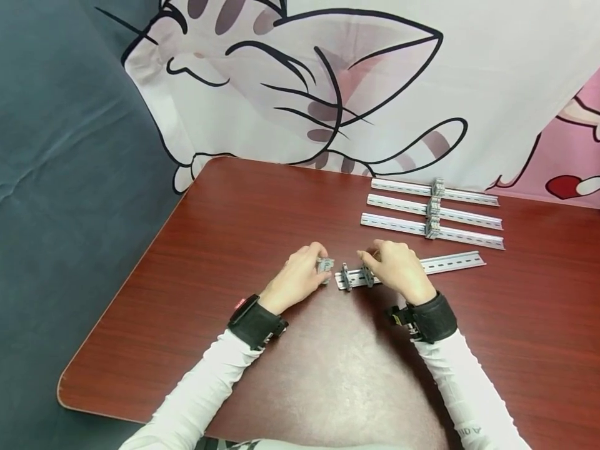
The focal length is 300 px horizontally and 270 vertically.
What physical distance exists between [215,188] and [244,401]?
0.48 metres

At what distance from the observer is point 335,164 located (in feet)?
2.38

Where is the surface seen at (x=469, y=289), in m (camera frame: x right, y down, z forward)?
(0.317, 0.134, 0.537)

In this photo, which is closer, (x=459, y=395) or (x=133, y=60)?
(x=459, y=395)

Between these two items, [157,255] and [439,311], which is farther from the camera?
[157,255]

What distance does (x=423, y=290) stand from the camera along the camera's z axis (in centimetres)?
38.8

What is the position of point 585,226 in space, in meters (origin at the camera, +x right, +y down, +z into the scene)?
(0.647, 0.002, 0.637)

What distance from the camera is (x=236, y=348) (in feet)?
1.27

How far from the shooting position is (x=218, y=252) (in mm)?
583

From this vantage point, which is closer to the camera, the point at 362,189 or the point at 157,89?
the point at 157,89

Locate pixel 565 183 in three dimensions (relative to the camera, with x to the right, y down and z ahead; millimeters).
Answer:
(595, -104, 635)

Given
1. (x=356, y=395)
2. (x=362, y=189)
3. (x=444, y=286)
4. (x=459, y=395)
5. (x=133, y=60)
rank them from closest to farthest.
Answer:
(x=459, y=395)
(x=356, y=395)
(x=133, y=60)
(x=444, y=286)
(x=362, y=189)

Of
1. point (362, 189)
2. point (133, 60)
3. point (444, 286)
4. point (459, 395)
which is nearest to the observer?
point (459, 395)

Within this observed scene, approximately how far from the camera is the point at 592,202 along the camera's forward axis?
25.60 inches

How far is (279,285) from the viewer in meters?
0.43

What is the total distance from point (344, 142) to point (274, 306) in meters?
0.44

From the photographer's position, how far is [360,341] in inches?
18.77

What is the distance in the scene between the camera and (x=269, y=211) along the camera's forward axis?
0.65m

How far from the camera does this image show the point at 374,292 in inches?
20.88

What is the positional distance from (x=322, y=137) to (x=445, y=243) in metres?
0.37

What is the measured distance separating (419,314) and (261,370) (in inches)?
10.00

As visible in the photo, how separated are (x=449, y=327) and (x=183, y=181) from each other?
586 mm

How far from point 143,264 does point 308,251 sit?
0.32 meters
